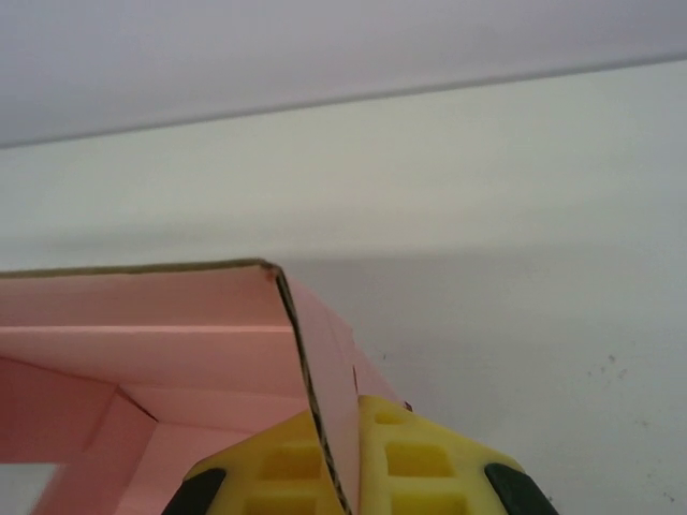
> How far from the camera would you say pixel <641, 370> is?
A) 3.6cm B) 6.3cm C) 10.9cm D) 18.9cm
D) 18.9cm
> Depth of pixel <310, 170> from the viewer?
A) 34.2cm B) 49.2cm
A) 34.2cm
> Say the depth of pixel <384, 60>.
A) 38.7cm B) 23.1cm
A) 38.7cm
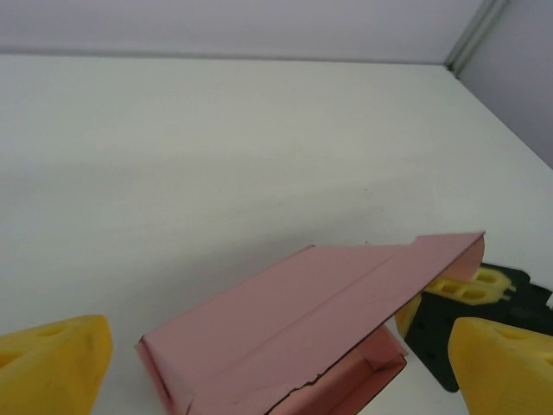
> How far from the camera would you say pixel <289, 220> is?
A) 33.8cm B) 24.0cm
A) 33.8cm
> Depth of pixel <254, 178> from the viewer?
A) 36.3cm B) 81.4cm C) 54.4cm
A) 36.3cm
> Say the depth of pixel <260, 74>.
A) 101.1cm B) 49.1cm C) 23.9cm
B) 49.1cm
